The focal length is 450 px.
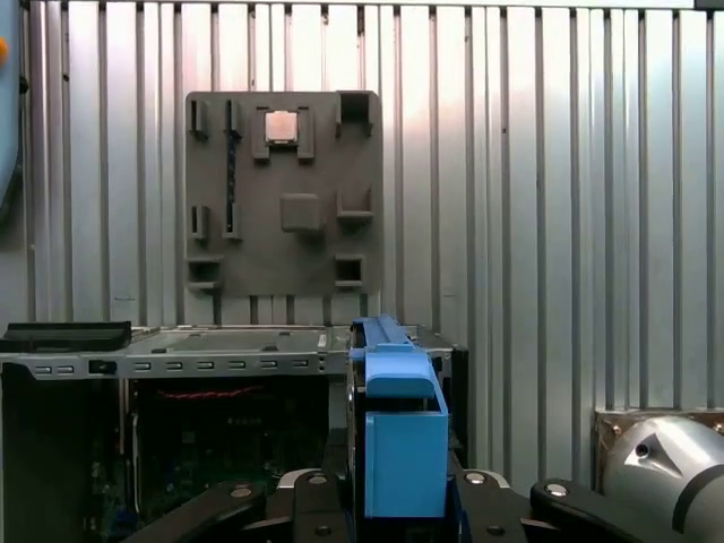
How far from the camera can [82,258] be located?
482 millimetres

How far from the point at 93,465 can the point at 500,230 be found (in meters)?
0.502

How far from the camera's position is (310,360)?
1.048 ft

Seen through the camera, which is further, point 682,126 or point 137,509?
point 682,126

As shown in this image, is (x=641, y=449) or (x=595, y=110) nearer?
(x=641, y=449)

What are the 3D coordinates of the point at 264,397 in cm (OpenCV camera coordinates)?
(-10.0, 12.7, 46.9)

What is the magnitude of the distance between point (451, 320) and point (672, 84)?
1.220 feet

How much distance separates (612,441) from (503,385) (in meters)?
0.136

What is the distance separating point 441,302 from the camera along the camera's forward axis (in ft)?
1.631

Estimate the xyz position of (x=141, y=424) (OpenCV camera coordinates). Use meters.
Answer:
(-0.197, 0.134, 0.404)

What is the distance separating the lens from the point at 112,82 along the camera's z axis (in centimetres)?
48.2

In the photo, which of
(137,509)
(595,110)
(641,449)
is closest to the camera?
(137,509)

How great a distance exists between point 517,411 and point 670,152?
1.128 ft

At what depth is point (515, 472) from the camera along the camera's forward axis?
0.501 m

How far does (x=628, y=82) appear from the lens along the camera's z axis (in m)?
0.506

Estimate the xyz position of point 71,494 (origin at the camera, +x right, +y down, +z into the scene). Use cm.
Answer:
(-28.1, 21.4, 43.4)

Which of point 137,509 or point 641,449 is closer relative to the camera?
point 137,509

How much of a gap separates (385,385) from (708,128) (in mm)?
596

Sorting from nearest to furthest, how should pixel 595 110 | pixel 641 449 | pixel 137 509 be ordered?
pixel 137 509
pixel 641 449
pixel 595 110

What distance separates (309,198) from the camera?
0.347 m

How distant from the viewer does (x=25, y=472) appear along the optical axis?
37.1 cm

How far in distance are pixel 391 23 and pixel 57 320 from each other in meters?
0.490

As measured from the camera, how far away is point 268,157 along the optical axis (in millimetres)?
476
